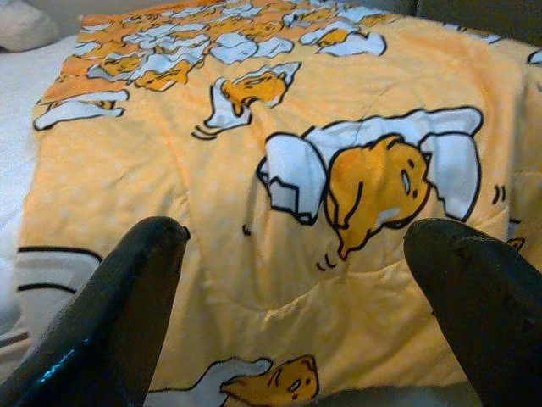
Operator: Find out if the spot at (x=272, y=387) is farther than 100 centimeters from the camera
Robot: no
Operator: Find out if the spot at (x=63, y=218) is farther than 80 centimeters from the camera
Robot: no
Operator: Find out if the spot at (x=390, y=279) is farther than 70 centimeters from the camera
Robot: no
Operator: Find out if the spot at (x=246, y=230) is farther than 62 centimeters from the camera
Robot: no
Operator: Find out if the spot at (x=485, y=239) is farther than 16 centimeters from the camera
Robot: no
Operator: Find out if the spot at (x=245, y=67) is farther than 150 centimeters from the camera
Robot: no
